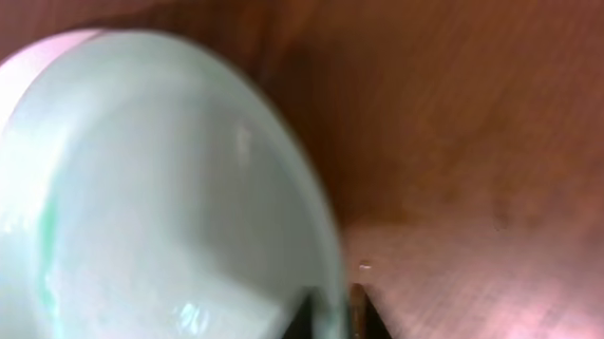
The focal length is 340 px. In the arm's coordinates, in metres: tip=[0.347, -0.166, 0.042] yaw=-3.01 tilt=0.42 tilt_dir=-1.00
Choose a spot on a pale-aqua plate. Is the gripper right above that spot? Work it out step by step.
Pale-aqua plate: at (155, 211)
Where the gripper would land: (354, 265)
Error right in the image ≈ -0.092 m
Error up in the image ≈ 0.021 m
Image right, in the arm's axes = (cos(yaw), sin(yaw)) = (cos(-3.01), sin(-3.01)) = (-0.991, -0.131)
Image up, in the arm's axes = (-sin(yaw), cos(yaw)) = (0.131, -0.991)
Move = error right × image right + error up × image up = -0.092 × (-0.991, -0.131) + 0.021 × (0.131, -0.991) = (0.094, -0.009) m
New position = tip + move = (0.347, -0.166) + (0.094, -0.009) = (0.441, -0.175) m
Distance to move = √(0.094² + (-0.009)²) = 0.094 m
Lined up (within 0.02 m)? 0.094 ≥ 0.02, so no
